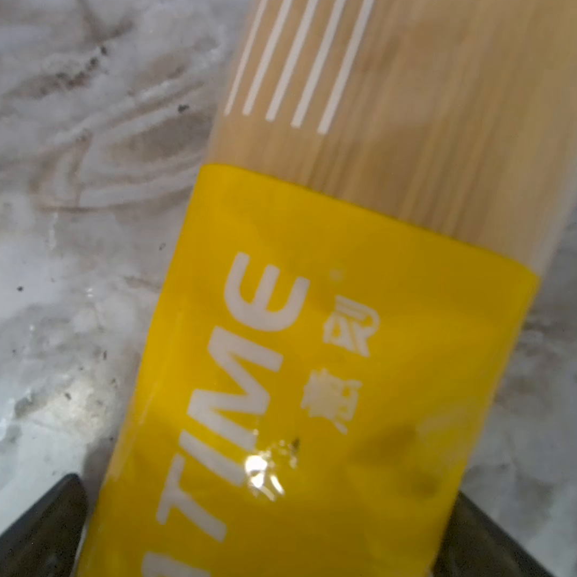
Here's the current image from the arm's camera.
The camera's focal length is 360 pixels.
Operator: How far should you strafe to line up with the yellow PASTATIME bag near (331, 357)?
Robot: 1.6 cm to the right
